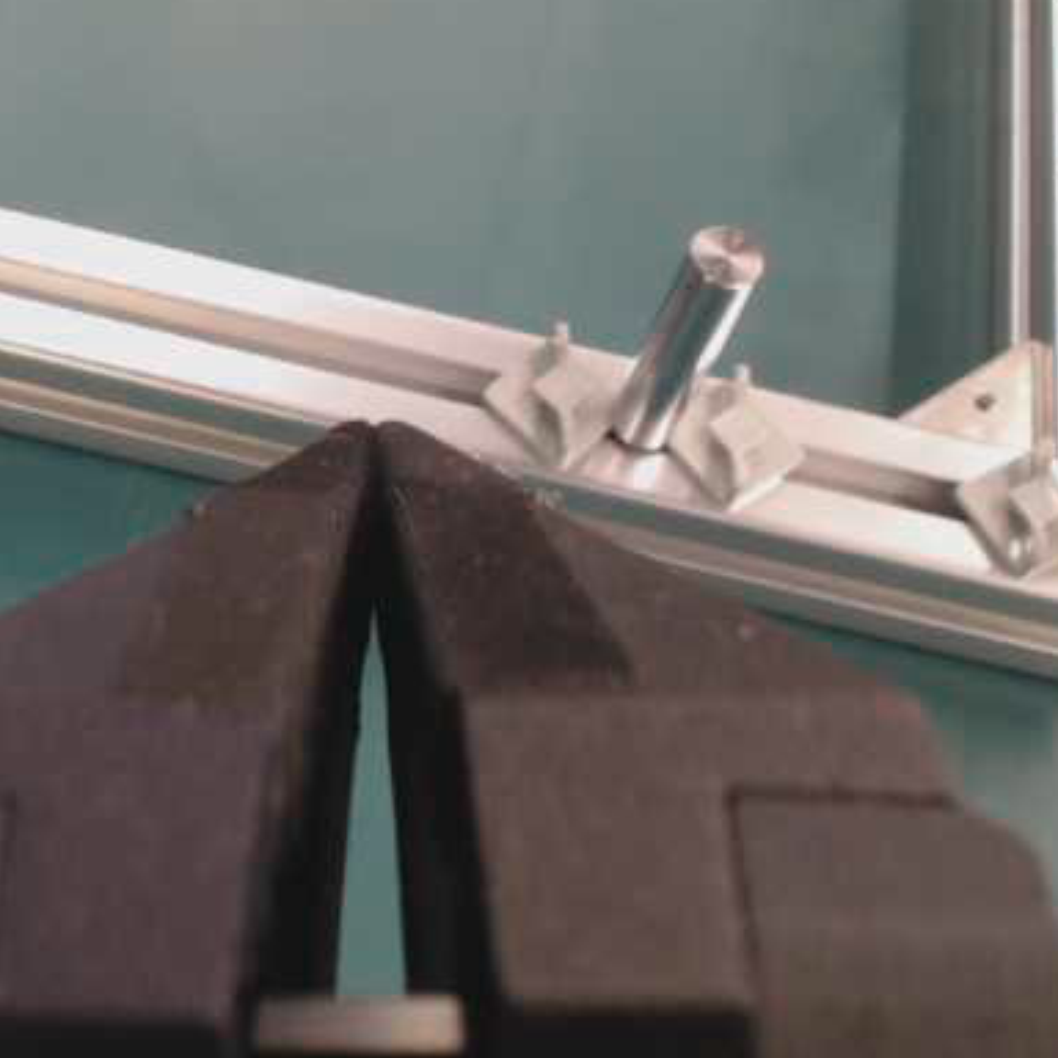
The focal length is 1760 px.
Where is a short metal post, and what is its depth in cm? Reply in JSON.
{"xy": [723, 263], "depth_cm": 27.7}
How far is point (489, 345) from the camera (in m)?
0.330
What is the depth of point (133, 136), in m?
0.378
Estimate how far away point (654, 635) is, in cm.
8.8
